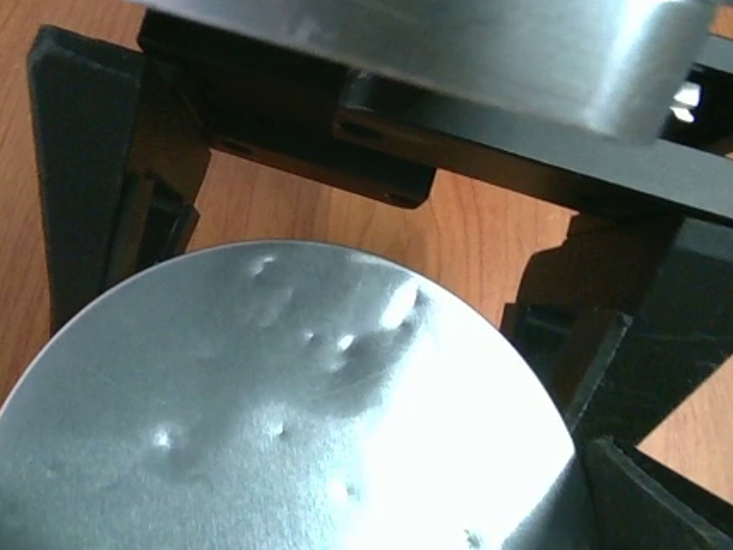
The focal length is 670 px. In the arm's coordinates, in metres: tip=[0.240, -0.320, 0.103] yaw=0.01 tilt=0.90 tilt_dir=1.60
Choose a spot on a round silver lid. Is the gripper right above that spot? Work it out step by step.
Round silver lid: at (278, 453)
Where the gripper would land: (282, 493)
Error right in the picture: about -0.001 m
Error up in the picture: about 0.004 m
Picture right, in the arm's axes = (cos(yaw), sin(yaw)) = (cos(0.01), sin(0.01)) = (1.000, 0.010)
Picture up, in the arm's axes = (-sin(yaw), cos(yaw)) = (-0.010, 1.000)
Move = error right * picture right + error up * picture up = -0.001 * (1.000, 0.010) + 0.004 * (-0.010, 1.000) = (-0.001, 0.004) m
Target = tip + move = (0.240, -0.320) + (-0.001, 0.004) = (0.239, -0.316) m
Distance to move = sqrt((-0.001)^2 + 0.004^2) = 0.004 m
Lined up (within 0.02 m)? 0.004 < 0.02, so yes
